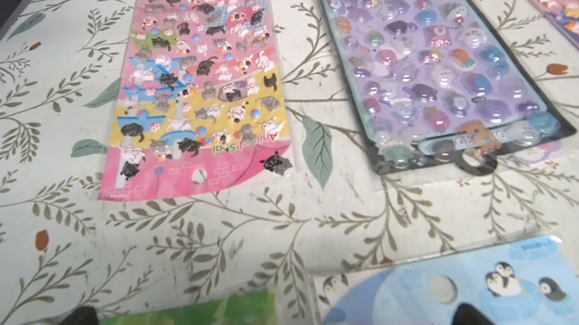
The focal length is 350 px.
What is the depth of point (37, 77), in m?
0.234
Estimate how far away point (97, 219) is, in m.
0.168
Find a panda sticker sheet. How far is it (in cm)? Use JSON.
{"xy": [200, 133], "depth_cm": 19.1}
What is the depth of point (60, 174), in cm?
18.5
